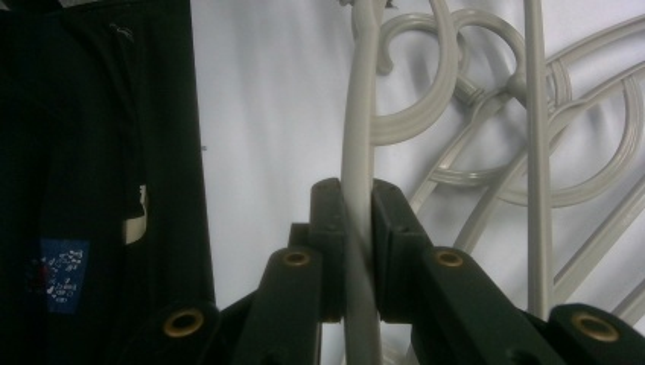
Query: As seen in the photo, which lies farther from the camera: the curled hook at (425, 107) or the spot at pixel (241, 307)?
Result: The curled hook at (425, 107)
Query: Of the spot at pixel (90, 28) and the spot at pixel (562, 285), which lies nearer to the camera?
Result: The spot at pixel (562, 285)
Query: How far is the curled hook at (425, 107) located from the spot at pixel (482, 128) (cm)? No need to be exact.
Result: Around 11 centimeters
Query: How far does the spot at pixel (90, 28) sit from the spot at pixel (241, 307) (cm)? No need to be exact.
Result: Around 33 centimeters
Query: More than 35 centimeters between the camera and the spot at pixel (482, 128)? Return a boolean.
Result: False
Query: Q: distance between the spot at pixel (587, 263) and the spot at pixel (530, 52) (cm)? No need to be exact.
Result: Around 14 centimeters
